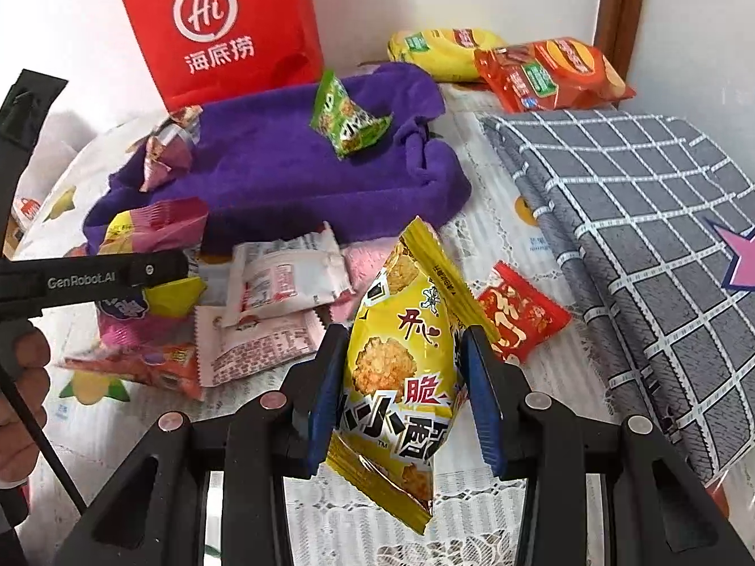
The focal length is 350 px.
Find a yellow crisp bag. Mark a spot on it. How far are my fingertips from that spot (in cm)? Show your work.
Where the fingertips would meet: at (409, 341), depth ≈ 12.9 cm
Yellow crisp bag: at (403, 383), depth ≈ 9.1 cm
Ahead = object depth − fingertip depth = 9.1 − 12.9 = -3.8 cm
Right of the fingertips ≈ -0.2 cm
Down from the fingertips ≈ 0.1 cm
Straight-line distance = √(ahead² + right² + down²) = √((-3.8)² + (-0.2)² + 0.1²) = 3.8 cm
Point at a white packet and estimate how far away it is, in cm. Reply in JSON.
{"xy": [274, 278], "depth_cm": 18.7}
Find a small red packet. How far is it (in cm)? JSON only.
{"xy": [526, 316], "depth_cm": 17.5}
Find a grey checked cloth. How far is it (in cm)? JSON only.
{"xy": [693, 285], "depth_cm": 16.3}
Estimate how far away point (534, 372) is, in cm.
17.2
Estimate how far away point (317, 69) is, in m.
0.415
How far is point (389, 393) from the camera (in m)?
0.090
